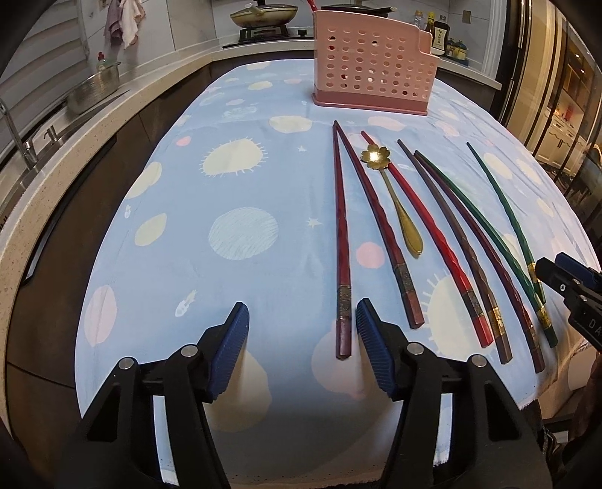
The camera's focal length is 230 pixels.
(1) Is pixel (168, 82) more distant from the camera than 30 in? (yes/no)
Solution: no
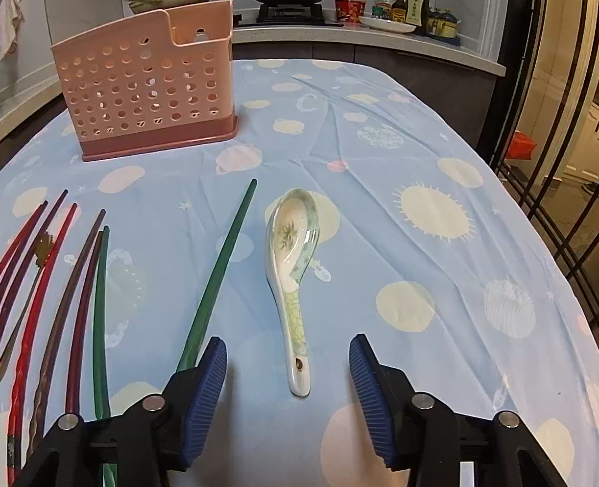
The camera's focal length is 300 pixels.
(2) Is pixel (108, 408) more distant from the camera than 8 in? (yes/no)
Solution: no
